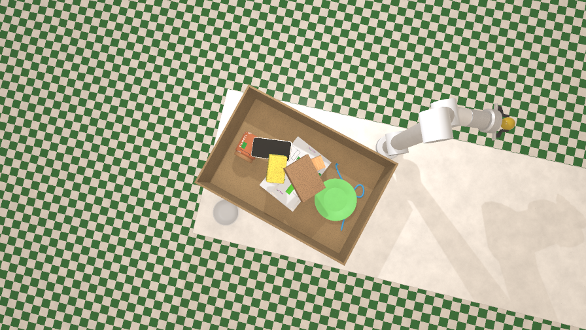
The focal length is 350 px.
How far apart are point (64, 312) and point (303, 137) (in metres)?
2.039

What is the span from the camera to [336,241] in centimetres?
137.0

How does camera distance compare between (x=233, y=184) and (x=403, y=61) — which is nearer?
(x=233, y=184)

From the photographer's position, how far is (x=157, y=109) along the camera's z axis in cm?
230.9

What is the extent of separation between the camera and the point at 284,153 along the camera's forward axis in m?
1.270

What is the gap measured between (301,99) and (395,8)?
2.812 ft

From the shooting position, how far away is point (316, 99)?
7.454ft

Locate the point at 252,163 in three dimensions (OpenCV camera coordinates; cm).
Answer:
(-16.4, -0.7, 140.1)

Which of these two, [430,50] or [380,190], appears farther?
[430,50]

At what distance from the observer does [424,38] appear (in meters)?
2.269

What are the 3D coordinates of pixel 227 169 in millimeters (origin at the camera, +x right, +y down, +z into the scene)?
(-262, 17, 1404)

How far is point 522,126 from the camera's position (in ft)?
7.255

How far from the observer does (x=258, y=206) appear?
1390 millimetres

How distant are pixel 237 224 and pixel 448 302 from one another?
1.546 meters

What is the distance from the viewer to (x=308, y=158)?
1.244 meters

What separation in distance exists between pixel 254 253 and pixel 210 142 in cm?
76.9

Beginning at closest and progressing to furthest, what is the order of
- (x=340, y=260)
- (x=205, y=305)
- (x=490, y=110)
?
1. (x=490, y=110)
2. (x=340, y=260)
3. (x=205, y=305)
